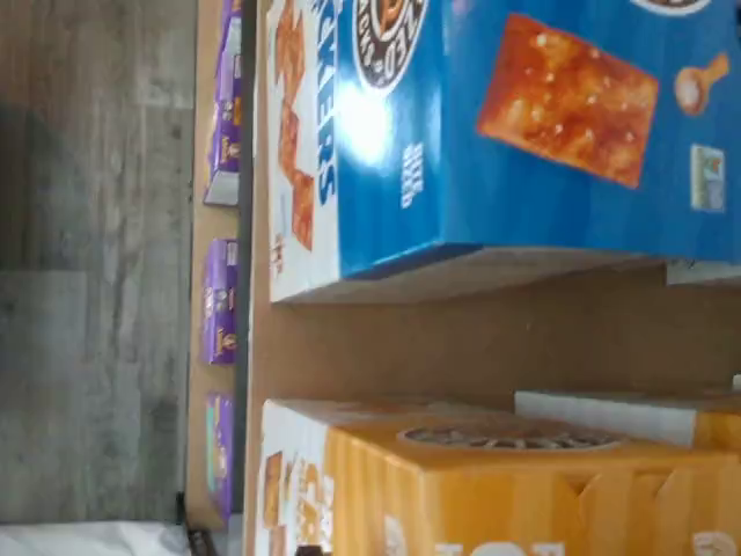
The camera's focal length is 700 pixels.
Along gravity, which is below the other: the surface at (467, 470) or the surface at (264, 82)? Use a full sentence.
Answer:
Of the surface at (467, 470) and the surface at (264, 82), the surface at (264, 82) is lower.
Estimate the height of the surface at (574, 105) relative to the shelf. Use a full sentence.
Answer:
Relative to the shelf, the height of the surface at (574, 105) is 8.6 inches.
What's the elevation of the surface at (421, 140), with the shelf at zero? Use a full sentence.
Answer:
Measured up from the shelf, the surface at (421, 140) is at 7.9 inches.
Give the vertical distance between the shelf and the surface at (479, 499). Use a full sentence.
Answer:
Relative to the shelf, the height of the surface at (479, 499) is 8.6 inches.
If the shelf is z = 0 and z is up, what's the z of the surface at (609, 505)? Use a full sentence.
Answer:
Relative to the shelf, the height of the surface at (609, 505) is 8.6 inches.
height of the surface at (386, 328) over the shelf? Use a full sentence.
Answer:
Measured up from the shelf, the surface at (386, 328) is at 0.0 inches.
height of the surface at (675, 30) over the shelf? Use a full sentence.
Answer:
Relative to the shelf, the height of the surface at (675, 30) is 8.6 inches.
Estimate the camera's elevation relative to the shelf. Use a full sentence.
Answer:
The camera is 13.1 inches above the shelf.
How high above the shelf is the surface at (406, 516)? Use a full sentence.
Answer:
Measured up from the shelf, the surface at (406, 516) is at 8.0 inches.
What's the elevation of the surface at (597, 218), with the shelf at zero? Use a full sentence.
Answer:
Relative to the shelf, the height of the surface at (597, 218) is 8.6 inches.
